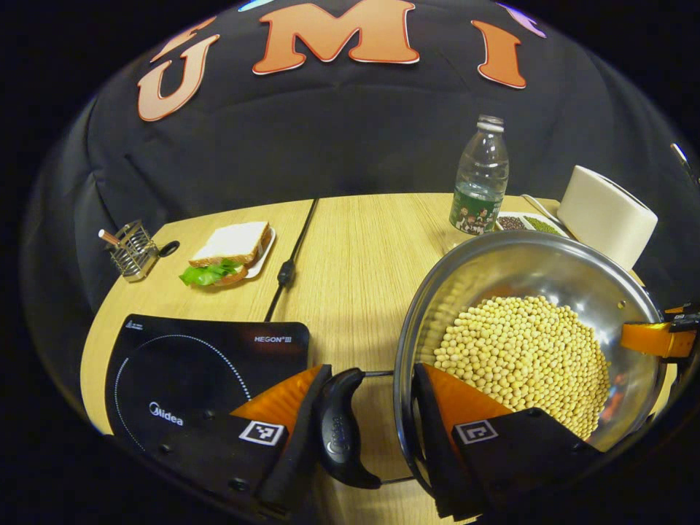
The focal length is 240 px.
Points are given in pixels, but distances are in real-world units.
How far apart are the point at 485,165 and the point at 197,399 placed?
1.211ft

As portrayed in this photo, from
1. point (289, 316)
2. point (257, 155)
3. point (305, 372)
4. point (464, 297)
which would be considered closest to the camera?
point (305, 372)

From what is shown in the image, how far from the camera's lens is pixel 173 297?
28.1 centimetres

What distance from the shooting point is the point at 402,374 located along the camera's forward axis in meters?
0.106

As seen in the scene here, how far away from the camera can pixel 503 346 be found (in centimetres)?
16.1

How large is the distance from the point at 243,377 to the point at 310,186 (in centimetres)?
43.5

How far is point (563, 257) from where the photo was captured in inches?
6.50

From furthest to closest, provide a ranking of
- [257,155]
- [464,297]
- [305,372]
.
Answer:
[257,155]
[464,297]
[305,372]

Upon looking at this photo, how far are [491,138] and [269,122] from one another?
1.316 feet

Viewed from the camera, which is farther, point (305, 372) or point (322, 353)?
point (322, 353)

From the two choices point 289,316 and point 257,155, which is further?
point 257,155

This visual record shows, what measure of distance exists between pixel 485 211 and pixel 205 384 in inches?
13.35

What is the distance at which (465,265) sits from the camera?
168 mm

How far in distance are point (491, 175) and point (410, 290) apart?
0.585 feet

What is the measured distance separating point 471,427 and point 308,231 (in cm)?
36.5

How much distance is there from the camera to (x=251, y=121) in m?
0.357

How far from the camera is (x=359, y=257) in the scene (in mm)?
316

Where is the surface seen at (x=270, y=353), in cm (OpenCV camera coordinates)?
(-6.3, 8.0, 16.1)

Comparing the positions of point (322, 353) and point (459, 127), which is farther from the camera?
point (459, 127)

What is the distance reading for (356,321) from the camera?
0.772 feet

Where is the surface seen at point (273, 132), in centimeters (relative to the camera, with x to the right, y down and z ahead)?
(-16.0, -29.8, 38.0)

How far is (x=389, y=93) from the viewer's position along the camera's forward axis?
0.318m

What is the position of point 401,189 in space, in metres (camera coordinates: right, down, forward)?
(0.110, -0.182, 0.470)
